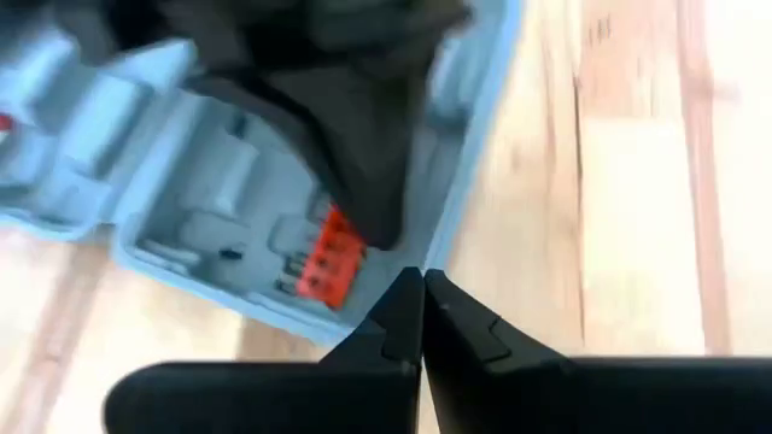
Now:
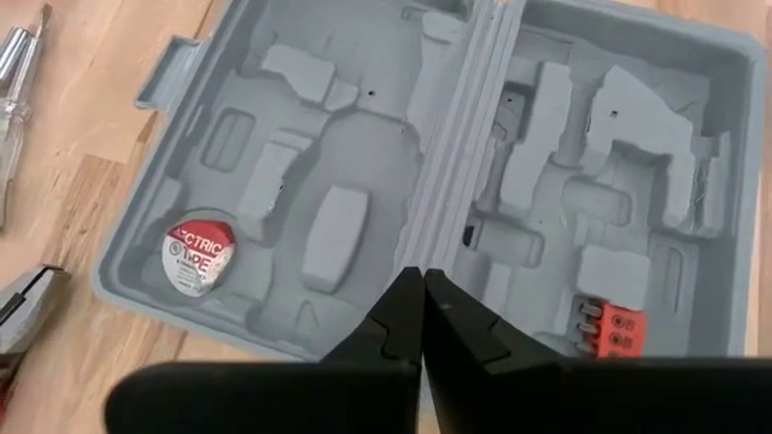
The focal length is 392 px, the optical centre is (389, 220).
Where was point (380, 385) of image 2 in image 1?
on the gripper
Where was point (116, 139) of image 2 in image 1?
out of view
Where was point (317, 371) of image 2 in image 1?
on the gripper
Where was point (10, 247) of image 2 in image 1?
out of view
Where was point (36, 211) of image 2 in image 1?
out of view
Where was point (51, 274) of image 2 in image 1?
out of view
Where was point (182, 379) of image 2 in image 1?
on the gripper
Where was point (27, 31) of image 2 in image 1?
out of view
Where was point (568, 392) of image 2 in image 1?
on the gripper
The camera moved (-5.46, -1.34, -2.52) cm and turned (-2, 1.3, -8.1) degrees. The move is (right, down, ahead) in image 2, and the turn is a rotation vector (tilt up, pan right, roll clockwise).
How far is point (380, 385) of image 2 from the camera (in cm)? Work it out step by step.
Match in image 1: it moves with the camera, so can't triangulate
Depth by eye ~ 3.4 cm
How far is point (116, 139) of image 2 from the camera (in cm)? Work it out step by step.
Match in image 1: out of view, so can't triangulate
Depth by eye ~ 20.2 cm
